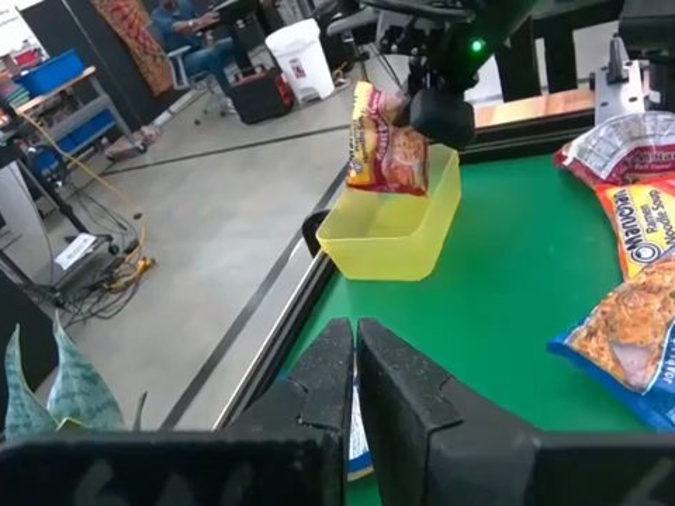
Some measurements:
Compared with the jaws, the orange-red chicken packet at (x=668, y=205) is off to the right.
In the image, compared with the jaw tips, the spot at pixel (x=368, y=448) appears lower.
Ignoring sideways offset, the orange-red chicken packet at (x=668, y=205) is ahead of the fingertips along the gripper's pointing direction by 28.1 cm.
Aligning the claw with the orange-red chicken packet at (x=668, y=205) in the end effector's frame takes 29.3 cm to the right and 3.4 cm down.
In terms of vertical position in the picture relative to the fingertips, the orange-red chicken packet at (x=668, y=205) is further up.
